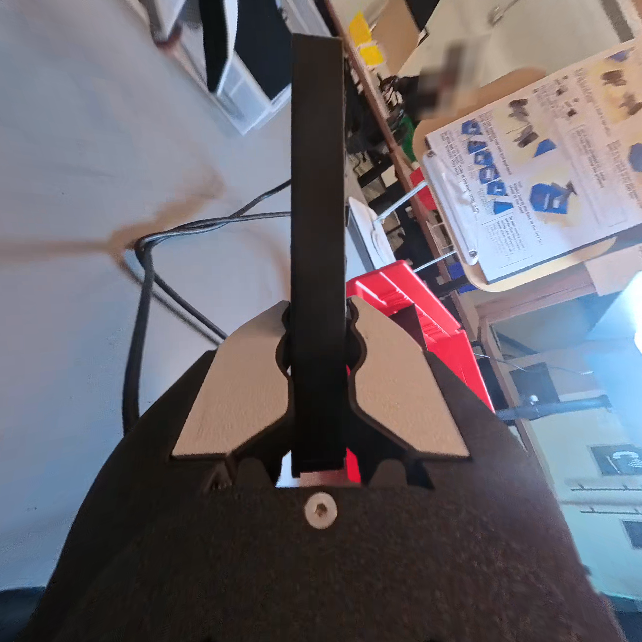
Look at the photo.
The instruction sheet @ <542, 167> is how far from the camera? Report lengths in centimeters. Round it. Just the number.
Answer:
45
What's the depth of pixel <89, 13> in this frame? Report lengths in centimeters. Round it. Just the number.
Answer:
21
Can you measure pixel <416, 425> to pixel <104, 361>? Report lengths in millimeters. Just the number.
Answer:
152
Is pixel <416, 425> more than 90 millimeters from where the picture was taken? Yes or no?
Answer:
No
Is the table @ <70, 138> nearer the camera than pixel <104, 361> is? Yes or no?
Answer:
No
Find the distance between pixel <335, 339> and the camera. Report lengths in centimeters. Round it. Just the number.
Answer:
10
